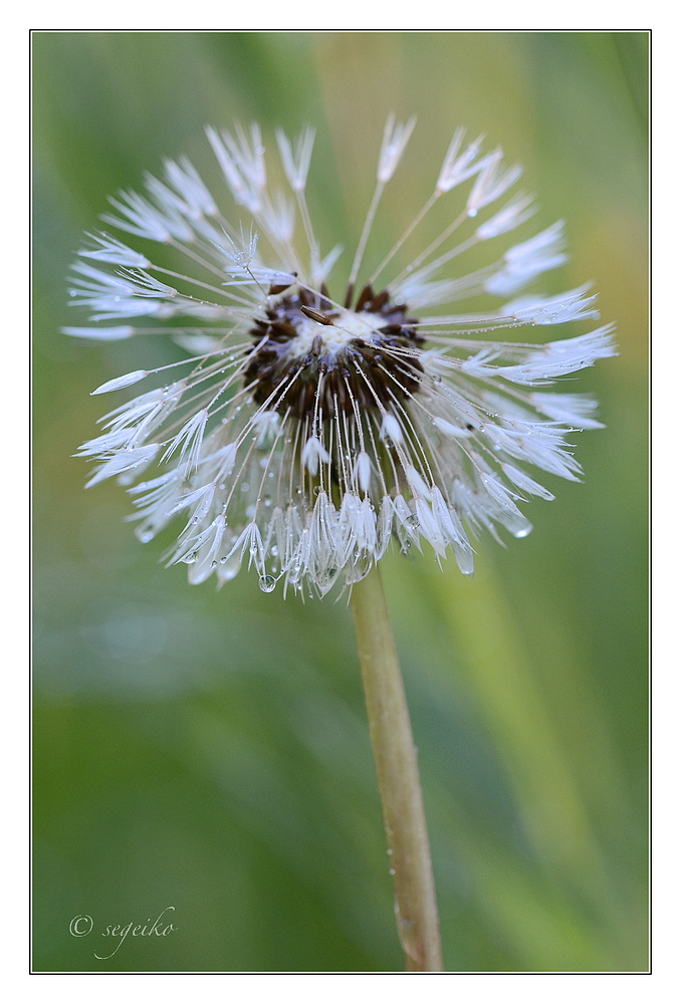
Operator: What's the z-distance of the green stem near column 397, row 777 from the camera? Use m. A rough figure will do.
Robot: Around 0.08 metres.
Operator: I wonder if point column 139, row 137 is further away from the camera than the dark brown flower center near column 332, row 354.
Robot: Yes.
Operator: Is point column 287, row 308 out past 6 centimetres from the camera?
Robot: Yes.
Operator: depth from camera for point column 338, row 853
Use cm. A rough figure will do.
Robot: Around 12 centimetres.
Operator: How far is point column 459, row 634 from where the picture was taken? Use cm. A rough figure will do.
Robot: Around 12 centimetres.
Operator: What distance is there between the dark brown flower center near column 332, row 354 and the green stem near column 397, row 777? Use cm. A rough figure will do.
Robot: Around 3 centimetres.
